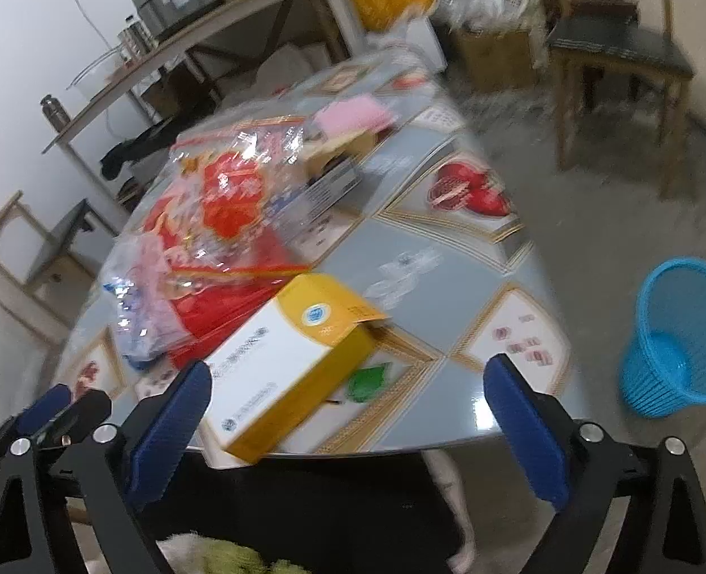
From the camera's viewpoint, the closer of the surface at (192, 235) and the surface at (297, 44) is the surface at (192, 235).
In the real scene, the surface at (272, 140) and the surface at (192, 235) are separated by 111 mm, point to point.
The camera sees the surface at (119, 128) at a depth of 1354 mm.
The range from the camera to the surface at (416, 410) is 196 mm.
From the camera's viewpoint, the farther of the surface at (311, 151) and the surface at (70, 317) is the surface at (70, 317).
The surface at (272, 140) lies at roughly 282 mm from the camera.
